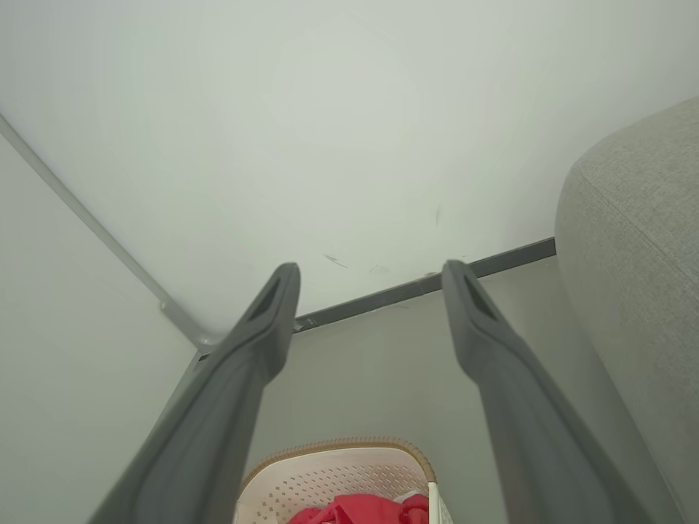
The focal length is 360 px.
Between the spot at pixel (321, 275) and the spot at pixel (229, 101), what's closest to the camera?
spot at pixel (229, 101)
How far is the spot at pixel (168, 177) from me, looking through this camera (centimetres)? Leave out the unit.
84.0
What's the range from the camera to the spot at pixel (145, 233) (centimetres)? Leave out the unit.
93.5
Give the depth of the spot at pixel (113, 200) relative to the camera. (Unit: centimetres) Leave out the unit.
89.4
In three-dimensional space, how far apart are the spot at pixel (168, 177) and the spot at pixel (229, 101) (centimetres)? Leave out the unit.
24.1
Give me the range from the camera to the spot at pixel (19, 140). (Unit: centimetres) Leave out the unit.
83.9
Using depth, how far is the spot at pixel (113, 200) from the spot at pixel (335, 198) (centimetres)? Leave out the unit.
54.6
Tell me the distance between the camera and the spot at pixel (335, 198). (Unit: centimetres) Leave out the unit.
81.0
